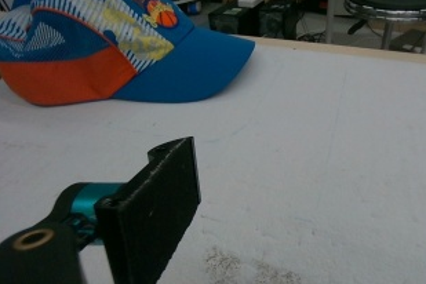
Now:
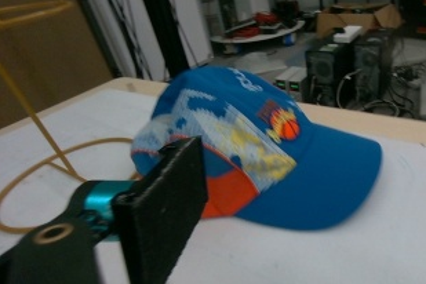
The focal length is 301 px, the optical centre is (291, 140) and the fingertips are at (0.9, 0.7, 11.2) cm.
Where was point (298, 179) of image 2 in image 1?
[175, 62]
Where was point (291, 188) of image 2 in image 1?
[169, 67]
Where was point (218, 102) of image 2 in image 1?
out of view
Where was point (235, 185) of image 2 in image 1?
[110, 63]
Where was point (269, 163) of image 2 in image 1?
[146, 43]
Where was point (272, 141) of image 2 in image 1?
[148, 24]
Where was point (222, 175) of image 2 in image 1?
[96, 53]
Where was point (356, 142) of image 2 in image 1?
[232, 39]
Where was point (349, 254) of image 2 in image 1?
[220, 112]
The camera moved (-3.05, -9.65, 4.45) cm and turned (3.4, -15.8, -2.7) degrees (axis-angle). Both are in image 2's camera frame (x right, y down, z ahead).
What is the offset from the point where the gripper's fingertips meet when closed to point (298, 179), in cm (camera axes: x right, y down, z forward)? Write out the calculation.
In image 1: (175, 62)
Lens distortion: small
Corrected for the turn = (175, 62) rotated by (-3.4, 15.8, 2.7) degrees = (267, 82)
Disparity in y = 82 - 179 = -97 px
Pixels from centre = 82 - 140 = -58 px
Depth = (focal length · move down - pixels from centre · move ahead) / disparity = (301 · (-9.65) - (-58) · 4.45) / (-97) = (-2904.65 - (-258.1)) / (-97) = -2646.55 / (-97) = 27.3 cm
Right of the camera = (x - centre x) · depth / focal length = (298 - 291) · 27.3 / 301 = 0.6 cm
Down from the camera = (y - centre y) · depth / focal length = (179 - 140) · 27.3 / 301 = 3.5 cm
Offset = (right, down, depth) - fingertips = (0.6, 3.5, 27.3) - (0.9, 0.7, 11.2) = (-0.3, 2.8, 16.1) cm
Is that point where the fingertips would close? no
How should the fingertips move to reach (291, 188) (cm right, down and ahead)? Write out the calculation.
In image 1: (169, 67)
Lens distortion: small
Corrected for the turn = (169, 67) rotated by (-3.4, 15.8, 2.7) degrees = (262, 87)
Disparity in y = 87 - 188 = -101 px
Pixels from centre = 87 - 140 = -53 px
Depth = (focal length · move down - pixels from centre · move ahead) / disparity = (301 · (-9.65) - (-53) · 4.45) / (-101) = (-2904.65 - (-235.85)) / (-101) = -2668.8 / (-101) = 26.4 cm
Right of the camera = (x - centre x) · depth / focal length = (291 - 291) · 26.4 / 301 = 0.0 cm
Down from the camera = (y - centre y) · depth / focal length = (188 - 140) · 26.4 / 301 = 4.2 cm
Offset = (right, down, depth) - fingertips = (0.0, 4.2, 26.4) - (0.9, 0.7, 11.2) = (-0.9, 3.5, 15.2) cm
Is that point where the fingertips would close? no
